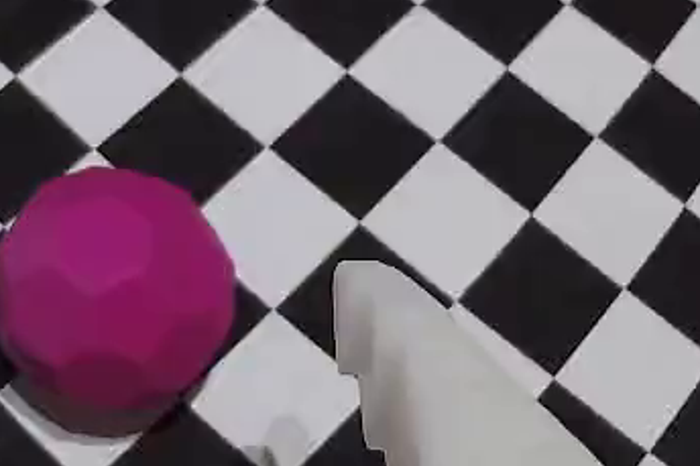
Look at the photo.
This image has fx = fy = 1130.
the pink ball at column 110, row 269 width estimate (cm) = 3
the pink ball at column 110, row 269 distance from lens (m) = 0.14
